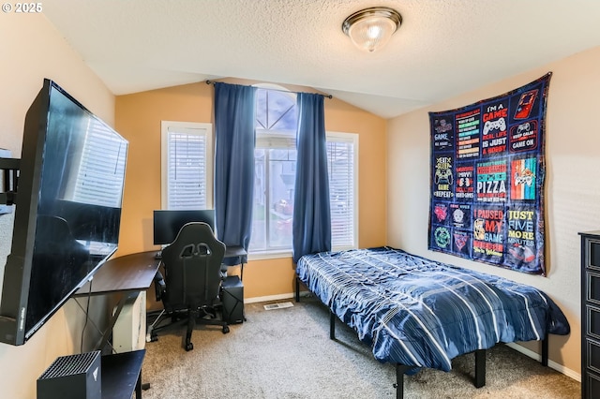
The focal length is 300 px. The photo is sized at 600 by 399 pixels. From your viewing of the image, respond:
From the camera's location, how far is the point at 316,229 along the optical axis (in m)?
3.93

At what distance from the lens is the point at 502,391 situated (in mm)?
2107

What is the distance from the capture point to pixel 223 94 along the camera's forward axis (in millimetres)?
3598

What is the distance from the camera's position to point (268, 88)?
386 cm

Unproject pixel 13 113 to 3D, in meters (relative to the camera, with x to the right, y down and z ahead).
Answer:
(-1.34, -0.40, 1.39)

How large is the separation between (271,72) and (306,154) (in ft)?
4.63

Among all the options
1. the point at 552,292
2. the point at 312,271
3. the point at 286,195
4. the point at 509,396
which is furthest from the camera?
the point at 286,195

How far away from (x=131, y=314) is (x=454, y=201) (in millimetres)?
3244

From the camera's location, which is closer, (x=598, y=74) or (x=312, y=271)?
(x=598, y=74)

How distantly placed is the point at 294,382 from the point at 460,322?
1.27 m

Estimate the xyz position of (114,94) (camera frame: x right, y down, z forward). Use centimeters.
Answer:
(-201, -114, 323)

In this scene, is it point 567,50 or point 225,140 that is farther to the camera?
point 225,140

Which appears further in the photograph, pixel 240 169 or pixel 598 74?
pixel 240 169

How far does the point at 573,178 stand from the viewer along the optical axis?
2.29 meters

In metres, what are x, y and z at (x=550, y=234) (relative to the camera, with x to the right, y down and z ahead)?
(2.05, 0.29, 2.43)

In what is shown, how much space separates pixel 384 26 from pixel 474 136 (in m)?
1.86

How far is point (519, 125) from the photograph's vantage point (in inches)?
104

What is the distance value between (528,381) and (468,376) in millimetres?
426

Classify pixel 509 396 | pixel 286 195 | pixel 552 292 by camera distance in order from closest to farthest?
pixel 509 396 → pixel 552 292 → pixel 286 195

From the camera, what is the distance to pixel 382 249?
13.4 feet

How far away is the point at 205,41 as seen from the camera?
2.06m

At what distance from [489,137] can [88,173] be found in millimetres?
3247

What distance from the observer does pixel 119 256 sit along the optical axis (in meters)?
3.25
